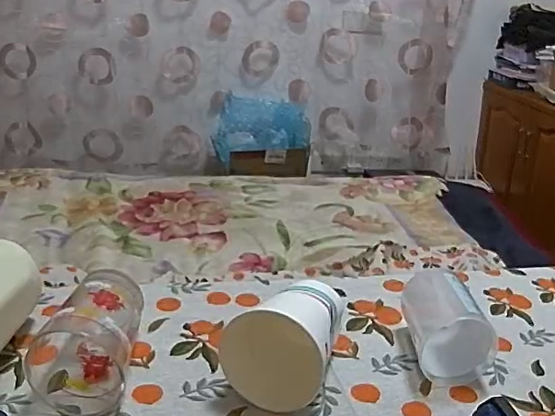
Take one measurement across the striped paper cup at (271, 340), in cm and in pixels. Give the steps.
Physical span ≈ 6.8 cm
Endpoints: (223, 326), (329, 357)
Span in pixels = sqrt((329 - 223)^2 + (357 - 326)^2) = 110 px
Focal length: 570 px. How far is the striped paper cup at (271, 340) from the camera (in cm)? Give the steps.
Distance = focal length * physical span / span in pixels = 570 * 6.8 / 110 = 35.2 cm
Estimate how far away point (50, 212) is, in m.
1.308
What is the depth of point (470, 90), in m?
2.259
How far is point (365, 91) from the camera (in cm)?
220.3
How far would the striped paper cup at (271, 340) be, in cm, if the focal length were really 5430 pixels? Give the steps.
Distance = focal length * physical span / span in pixels = 5430 * 6.8 / 110 = 335.7 cm
